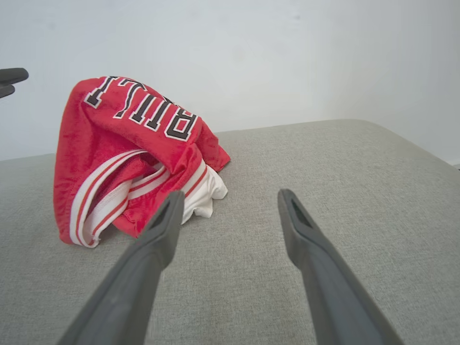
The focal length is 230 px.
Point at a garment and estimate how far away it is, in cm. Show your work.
Location: (124, 154)
Edges: (55, 158), (220, 170)
Apparent size = sqrt((220 - 55)^2 + (170 - 158)^2) = 165 px
True size: about 18.2 cm
Depth = focal length * true size / apparent size = 230 * 18.2 / 165 = 25.4 cm
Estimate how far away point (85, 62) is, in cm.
56.3
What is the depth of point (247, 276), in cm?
20.4
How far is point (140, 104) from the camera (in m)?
0.238
